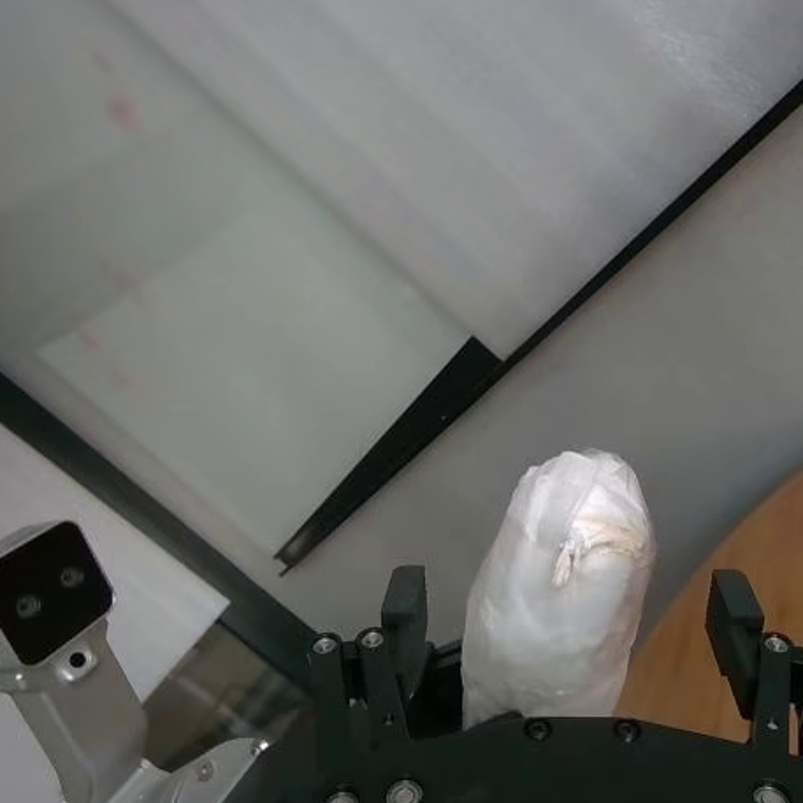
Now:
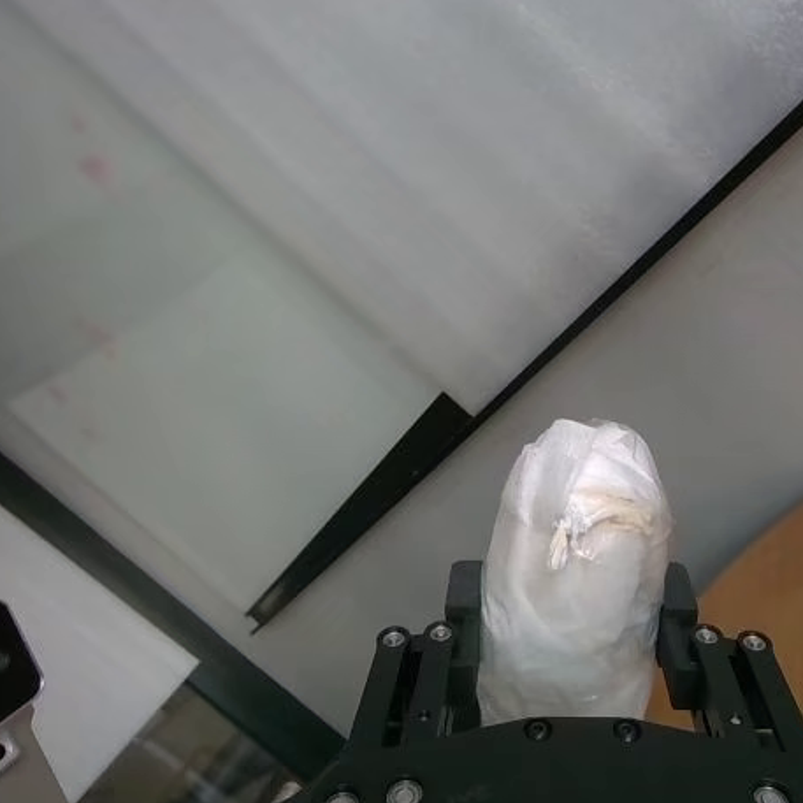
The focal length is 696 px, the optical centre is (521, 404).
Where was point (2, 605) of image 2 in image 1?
[75, 526]
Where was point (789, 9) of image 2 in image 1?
out of view
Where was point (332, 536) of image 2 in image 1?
[359, 481]
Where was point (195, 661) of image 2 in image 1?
[226, 601]
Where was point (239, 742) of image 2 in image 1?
[269, 678]
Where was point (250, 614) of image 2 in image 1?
[278, 556]
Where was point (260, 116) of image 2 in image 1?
[290, 55]
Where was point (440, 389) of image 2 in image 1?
[469, 333]
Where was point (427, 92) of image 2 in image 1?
[461, 28]
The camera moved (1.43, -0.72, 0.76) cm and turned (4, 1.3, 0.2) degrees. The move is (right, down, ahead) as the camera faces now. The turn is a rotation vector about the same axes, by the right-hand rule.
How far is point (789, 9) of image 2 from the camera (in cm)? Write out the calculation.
Match in image 1: out of view, so can't triangulate
Depth by eye ≈ 38.7 cm
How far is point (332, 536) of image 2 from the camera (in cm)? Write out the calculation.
Match in image 1: (359, 481)
Lens distortion: small
Corrected for the turn = (359, 481) rotated by (-4, -1.3, -0.2) degrees = (341, 532)
Shift in x = 341 - 332 = 9 px, too small to triangulate
Depth by eye ≈ 120.6 cm
